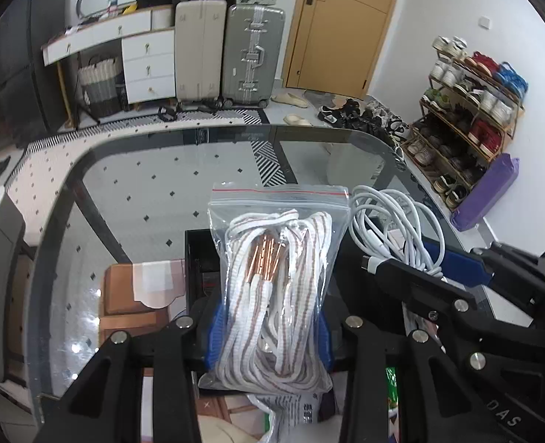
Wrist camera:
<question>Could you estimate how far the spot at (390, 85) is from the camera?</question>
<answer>It's roughly 165.6 centimetres from the lens.</answer>
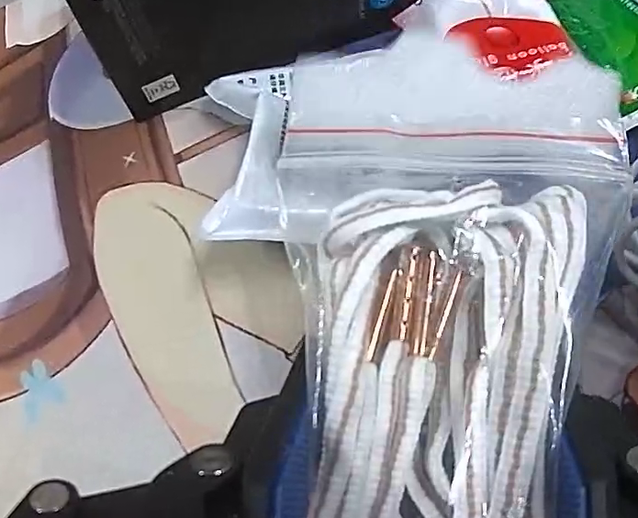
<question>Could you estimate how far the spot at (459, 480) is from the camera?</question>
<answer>It's roughly 9.2 centimetres from the lens.</answer>
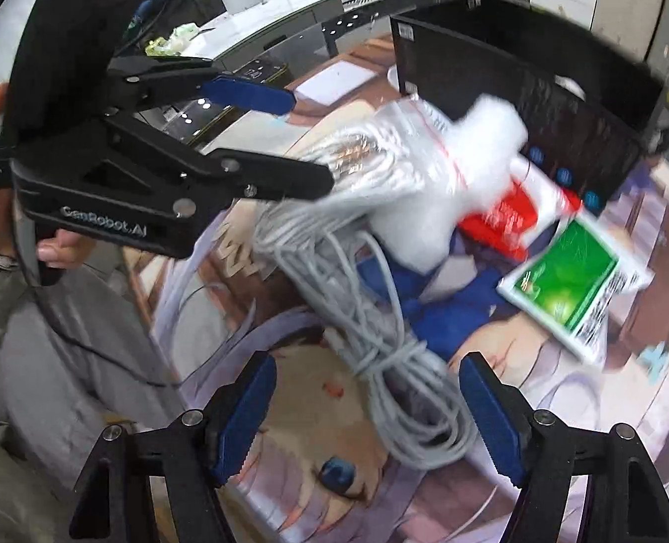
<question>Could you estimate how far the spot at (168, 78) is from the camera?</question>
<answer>It's roughly 13.4 centimetres from the lens.</answer>
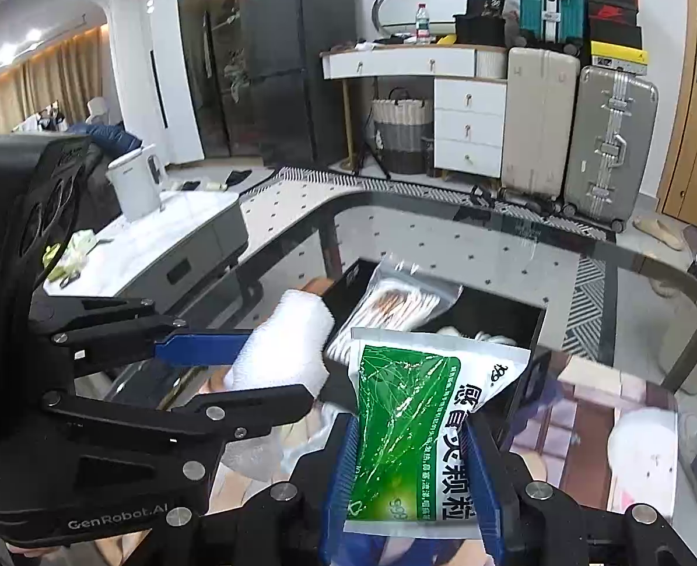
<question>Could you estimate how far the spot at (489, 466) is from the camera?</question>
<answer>It's roughly 7.8 centimetres from the lens.</answer>
